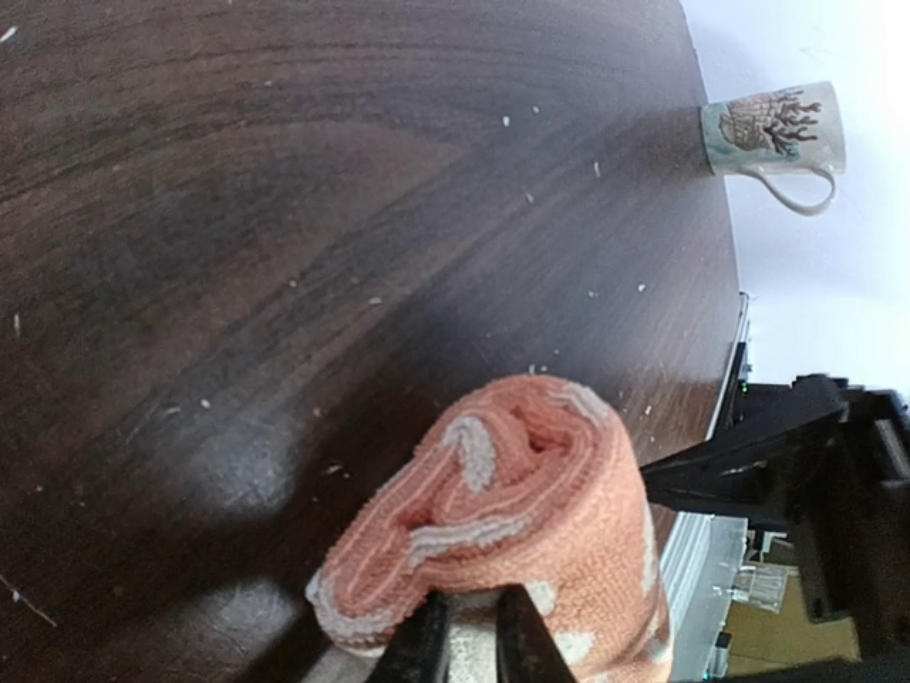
Say whether the cloth at (519, 490) is less than 8 centimetres from the pincer tips. (Y/N)
Y
